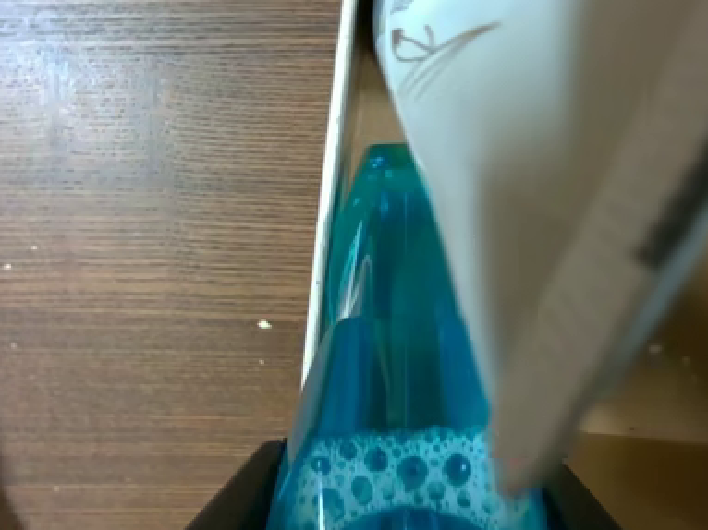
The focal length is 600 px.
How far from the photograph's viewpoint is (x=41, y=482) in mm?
280

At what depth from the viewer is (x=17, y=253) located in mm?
251

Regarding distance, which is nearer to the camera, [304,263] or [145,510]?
[304,263]

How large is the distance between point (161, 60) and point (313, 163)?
6.6 cm

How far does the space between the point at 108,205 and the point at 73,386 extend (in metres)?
0.081

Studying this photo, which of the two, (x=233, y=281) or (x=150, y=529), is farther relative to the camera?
(x=150, y=529)

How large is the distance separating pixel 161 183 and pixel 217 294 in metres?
0.048

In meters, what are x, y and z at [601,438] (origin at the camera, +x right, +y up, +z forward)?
(0.108, -0.076, 0.253)

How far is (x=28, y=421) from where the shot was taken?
27.2 cm

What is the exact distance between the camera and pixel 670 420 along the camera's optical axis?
251 mm

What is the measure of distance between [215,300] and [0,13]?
12.9 centimetres

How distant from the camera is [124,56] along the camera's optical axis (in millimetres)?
227

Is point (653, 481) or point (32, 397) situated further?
point (32, 397)

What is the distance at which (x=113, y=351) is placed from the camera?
0.852 feet

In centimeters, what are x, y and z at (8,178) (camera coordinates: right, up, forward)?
(-13.2, 3.3, 24.2)

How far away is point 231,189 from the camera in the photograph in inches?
9.36

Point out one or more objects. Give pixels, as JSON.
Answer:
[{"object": "teal bottle", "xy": [381, 351]}]

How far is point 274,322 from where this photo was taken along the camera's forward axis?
0.825ft
